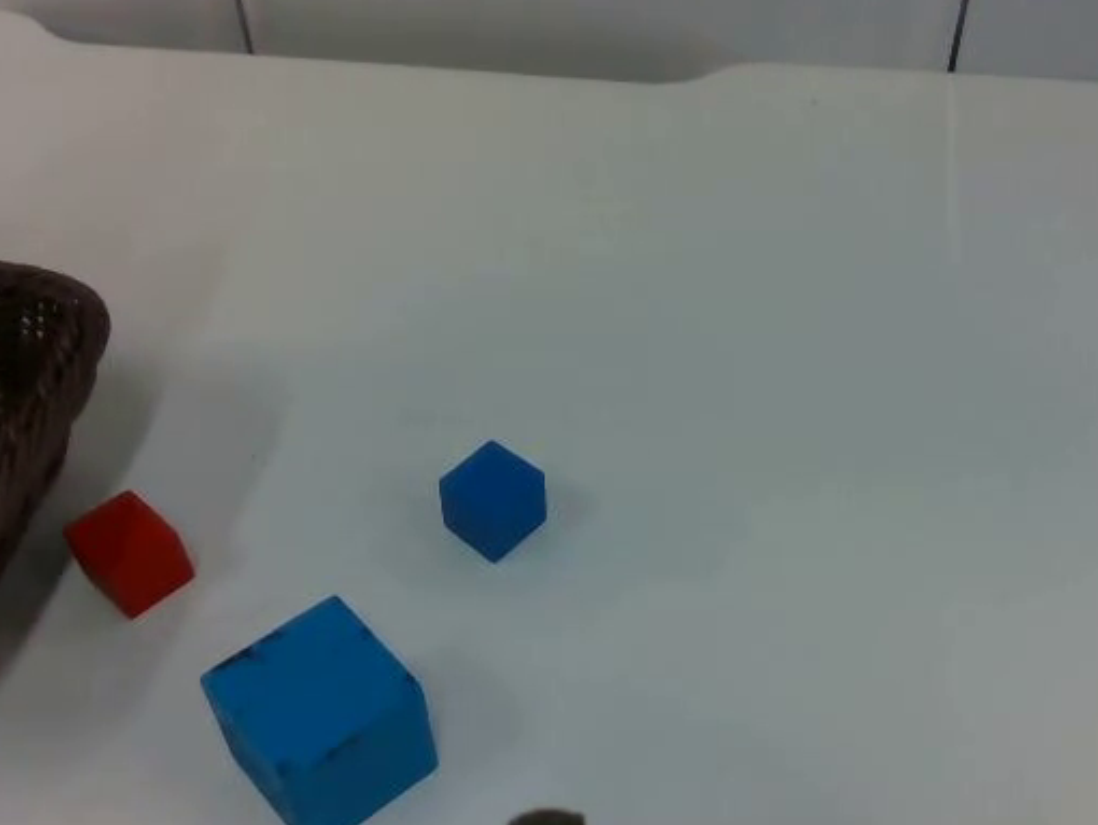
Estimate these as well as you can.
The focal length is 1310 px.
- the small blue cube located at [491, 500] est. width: 42 mm.
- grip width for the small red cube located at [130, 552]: 34 mm.
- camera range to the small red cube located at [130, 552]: 465 mm.
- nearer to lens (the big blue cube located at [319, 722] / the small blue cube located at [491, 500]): The big blue cube.
